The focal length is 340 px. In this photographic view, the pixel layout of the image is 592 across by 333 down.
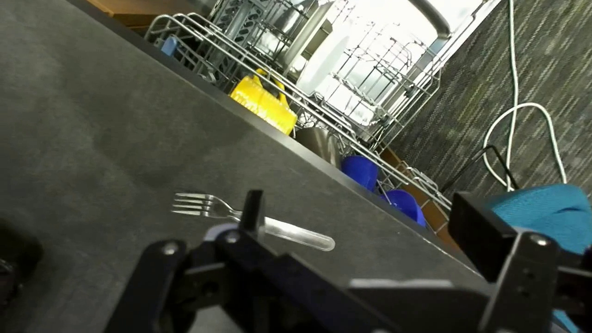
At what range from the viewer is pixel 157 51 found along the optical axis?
1.018 feet

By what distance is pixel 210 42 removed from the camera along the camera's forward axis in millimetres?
455

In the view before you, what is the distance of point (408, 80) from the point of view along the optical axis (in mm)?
901

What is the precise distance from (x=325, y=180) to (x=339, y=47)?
1.598 feet

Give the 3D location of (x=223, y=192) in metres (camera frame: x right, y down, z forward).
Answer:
(-0.074, 0.026, 0.342)

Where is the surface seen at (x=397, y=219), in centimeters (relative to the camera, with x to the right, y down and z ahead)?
(10.6, 5.6, 35.8)

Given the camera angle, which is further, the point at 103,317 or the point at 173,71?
the point at 103,317

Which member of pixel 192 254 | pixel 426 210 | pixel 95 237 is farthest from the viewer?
pixel 426 210

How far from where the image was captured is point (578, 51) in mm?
1110

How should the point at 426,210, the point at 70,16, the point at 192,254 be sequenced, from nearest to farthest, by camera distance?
the point at 192,254
the point at 70,16
the point at 426,210

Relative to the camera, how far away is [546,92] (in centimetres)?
116.0

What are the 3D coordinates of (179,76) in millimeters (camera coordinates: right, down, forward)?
(-103, -80, 298)

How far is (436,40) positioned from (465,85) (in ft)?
1.067

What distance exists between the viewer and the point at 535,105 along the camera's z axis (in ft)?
3.832

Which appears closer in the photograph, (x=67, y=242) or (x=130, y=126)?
(x=130, y=126)

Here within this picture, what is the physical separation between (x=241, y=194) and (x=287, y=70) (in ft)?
1.389

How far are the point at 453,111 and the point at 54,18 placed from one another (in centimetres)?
116.7

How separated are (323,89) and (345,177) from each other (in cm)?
60.6

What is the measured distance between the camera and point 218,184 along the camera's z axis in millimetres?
338

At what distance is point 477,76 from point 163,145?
44.43 inches

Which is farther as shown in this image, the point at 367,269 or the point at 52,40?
the point at 367,269

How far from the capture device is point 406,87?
91.4 centimetres

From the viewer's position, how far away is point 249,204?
14.0 centimetres
